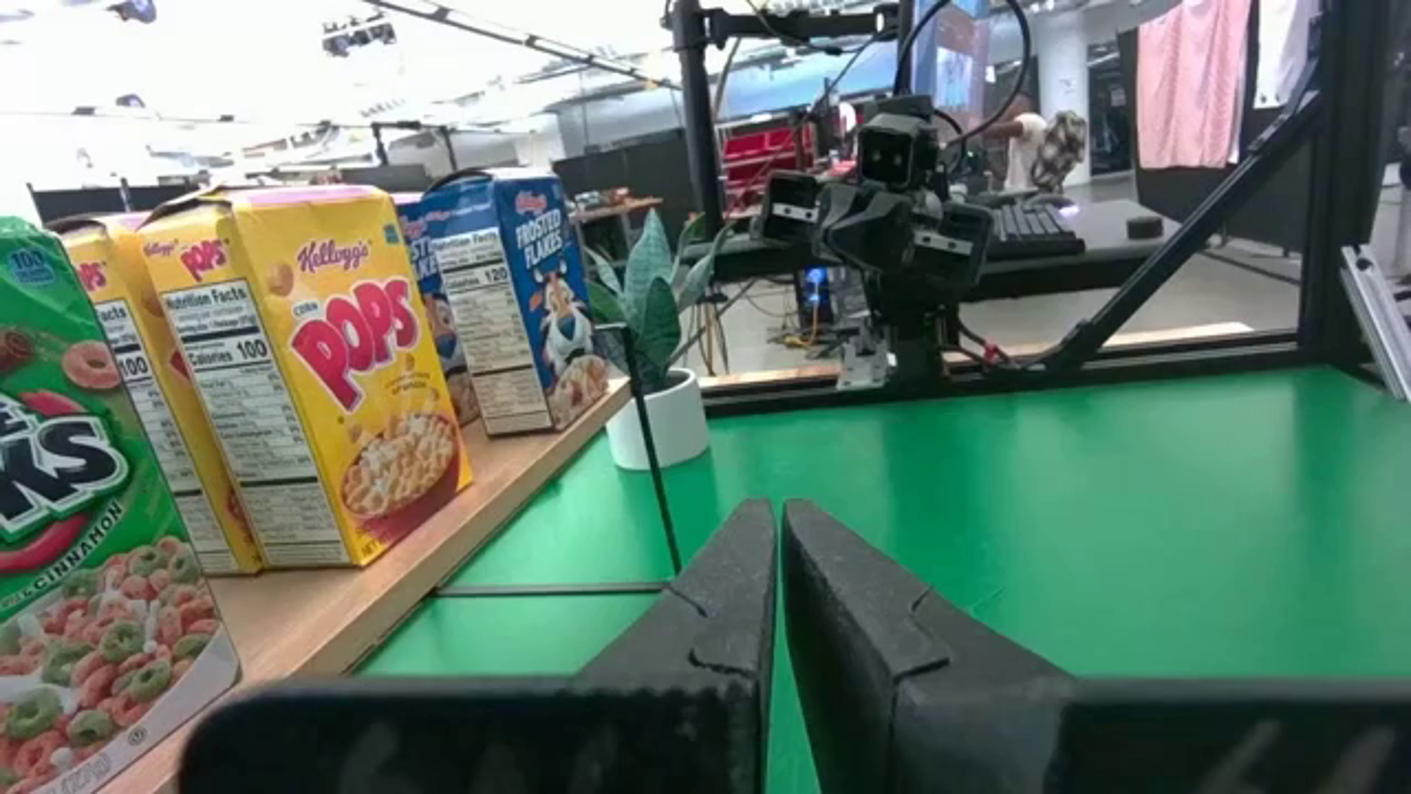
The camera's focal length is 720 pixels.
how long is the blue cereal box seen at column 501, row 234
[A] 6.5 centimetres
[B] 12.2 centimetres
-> B
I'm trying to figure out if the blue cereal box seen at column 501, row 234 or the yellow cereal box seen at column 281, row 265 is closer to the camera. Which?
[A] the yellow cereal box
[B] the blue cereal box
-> A
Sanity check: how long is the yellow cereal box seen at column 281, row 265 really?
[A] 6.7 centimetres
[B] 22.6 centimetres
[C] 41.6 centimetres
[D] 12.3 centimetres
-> D
